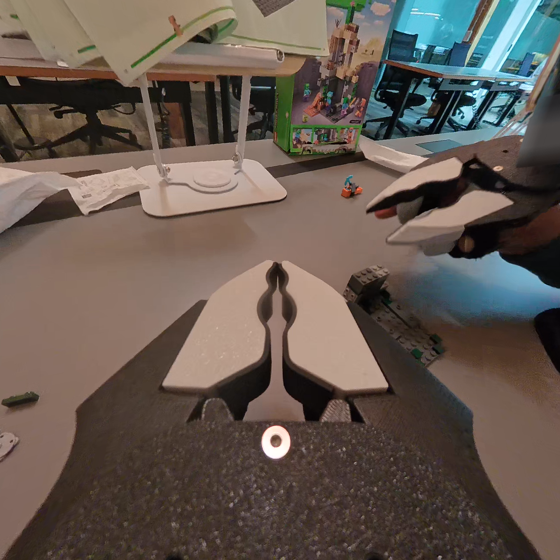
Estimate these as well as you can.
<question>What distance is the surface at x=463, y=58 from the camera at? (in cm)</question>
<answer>338.7 centimeters</answer>
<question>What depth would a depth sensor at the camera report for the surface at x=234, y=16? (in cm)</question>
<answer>23.0 centimeters</answer>
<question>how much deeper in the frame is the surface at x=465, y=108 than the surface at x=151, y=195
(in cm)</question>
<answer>393.8 centimeters</answer>
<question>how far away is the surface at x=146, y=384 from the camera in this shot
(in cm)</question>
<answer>6.3 centimeters</answer>
